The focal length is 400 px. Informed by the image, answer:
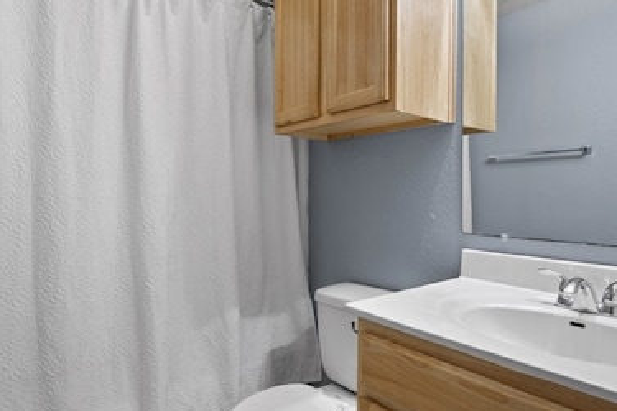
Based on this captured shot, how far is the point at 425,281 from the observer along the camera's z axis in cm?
146

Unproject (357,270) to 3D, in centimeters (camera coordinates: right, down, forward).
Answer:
(23, 28, 175)

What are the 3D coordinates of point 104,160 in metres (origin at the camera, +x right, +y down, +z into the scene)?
(-0.71, -0.17, 1.50)

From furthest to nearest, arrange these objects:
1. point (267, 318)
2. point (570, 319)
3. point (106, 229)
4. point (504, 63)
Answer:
point (267, 318), point (106, 229), point (504, 63), point (570, 319)

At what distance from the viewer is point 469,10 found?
4.19 feet

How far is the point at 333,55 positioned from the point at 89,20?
87 centimetres

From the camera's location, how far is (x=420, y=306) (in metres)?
1.00

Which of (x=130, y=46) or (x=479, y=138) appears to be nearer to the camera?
(x=479, y=138)

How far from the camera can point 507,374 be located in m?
0.71

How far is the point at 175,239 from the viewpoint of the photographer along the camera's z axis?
5.44ft

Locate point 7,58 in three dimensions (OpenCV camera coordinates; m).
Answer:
(-0.93, -0.46, 1.33)

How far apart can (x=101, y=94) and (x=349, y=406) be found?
1405mm

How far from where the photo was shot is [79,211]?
1455mm

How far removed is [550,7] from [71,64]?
155 cm

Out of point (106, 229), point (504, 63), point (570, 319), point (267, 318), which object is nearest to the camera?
point (570, 319)

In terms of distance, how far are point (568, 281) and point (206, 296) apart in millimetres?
1322

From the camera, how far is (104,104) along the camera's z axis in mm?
1502

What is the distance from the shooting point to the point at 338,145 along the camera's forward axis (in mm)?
1825

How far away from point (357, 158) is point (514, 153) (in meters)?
0.68

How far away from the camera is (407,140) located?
1.50 m

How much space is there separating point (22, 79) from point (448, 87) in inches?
54.4

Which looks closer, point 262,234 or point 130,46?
point 130,46

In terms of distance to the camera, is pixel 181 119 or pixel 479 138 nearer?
pixel 479 138
